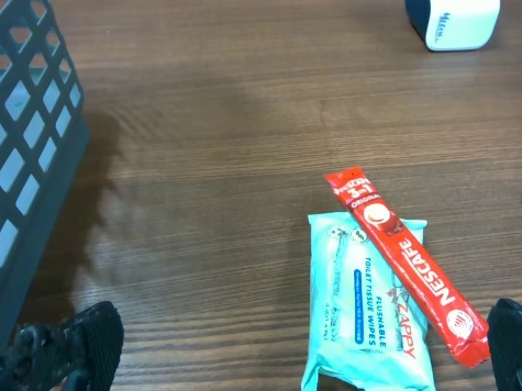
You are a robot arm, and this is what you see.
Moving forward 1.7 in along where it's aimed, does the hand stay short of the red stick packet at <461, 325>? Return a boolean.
True
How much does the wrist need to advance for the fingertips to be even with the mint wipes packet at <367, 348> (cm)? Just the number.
6.3
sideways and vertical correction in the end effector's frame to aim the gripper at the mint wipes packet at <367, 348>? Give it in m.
right by 0.033, down by 0.084
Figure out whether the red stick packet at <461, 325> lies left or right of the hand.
right
